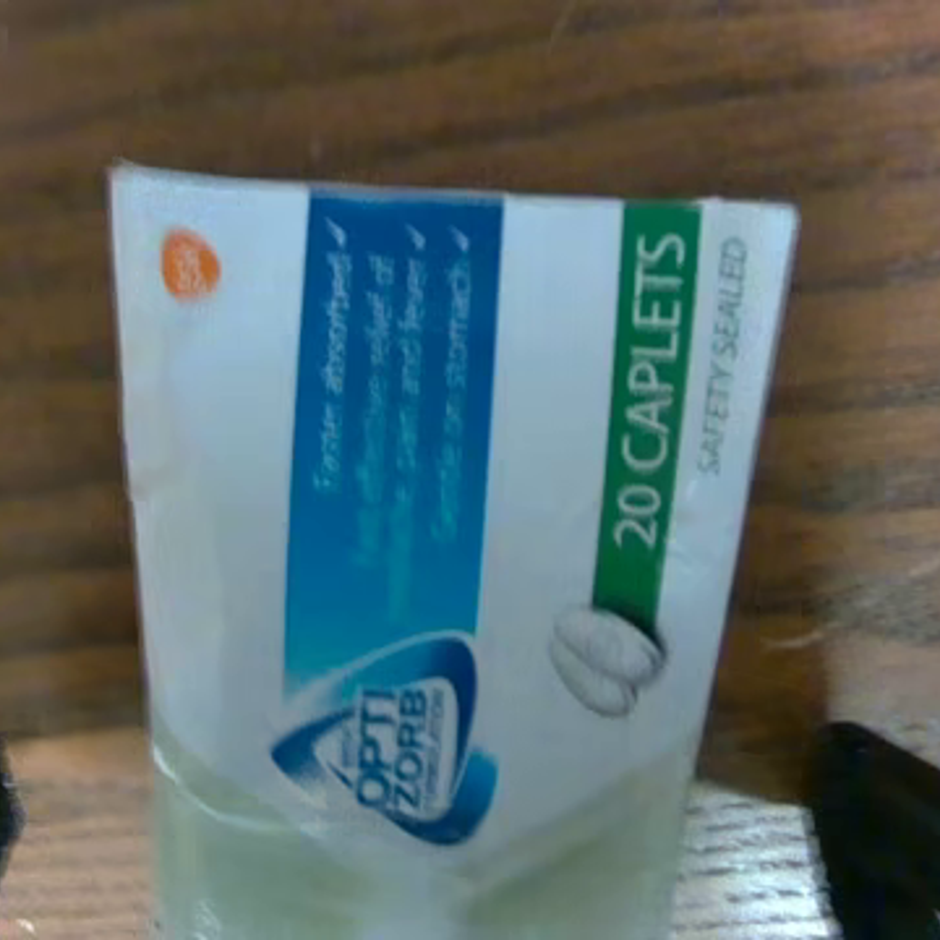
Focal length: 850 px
Input: TCP to the packet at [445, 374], side/vertical/depth components? Measure in cm.
Output: right 0.5, up 5.1 and back 1.2
